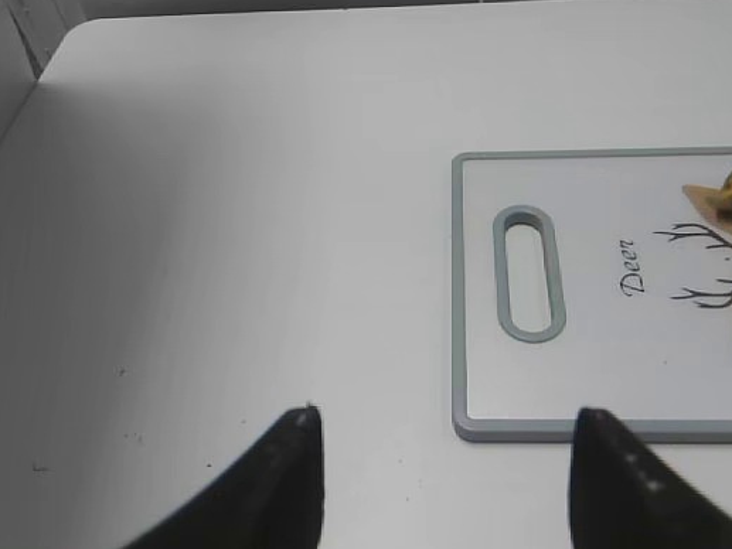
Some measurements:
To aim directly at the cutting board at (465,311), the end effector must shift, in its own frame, down.
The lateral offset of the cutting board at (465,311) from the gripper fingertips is 1.5 centimetres to the right.
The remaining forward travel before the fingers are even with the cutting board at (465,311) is 28.8 centimetres.
